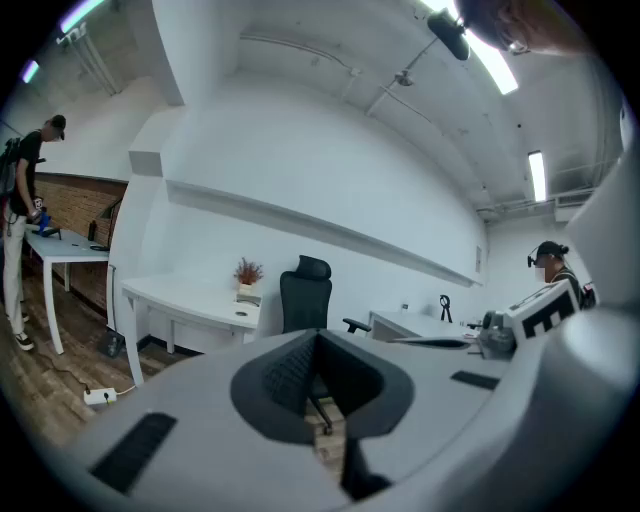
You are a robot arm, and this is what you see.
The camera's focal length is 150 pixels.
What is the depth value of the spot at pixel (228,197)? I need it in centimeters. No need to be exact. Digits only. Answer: 106
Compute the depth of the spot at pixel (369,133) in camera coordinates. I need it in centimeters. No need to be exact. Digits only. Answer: 140
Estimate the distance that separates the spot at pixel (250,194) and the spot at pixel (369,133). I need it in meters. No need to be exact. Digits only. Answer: 1.49
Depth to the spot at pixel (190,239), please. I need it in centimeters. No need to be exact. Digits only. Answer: 99
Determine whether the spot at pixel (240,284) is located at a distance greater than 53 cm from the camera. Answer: yes
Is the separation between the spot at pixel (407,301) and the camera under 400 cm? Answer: yes
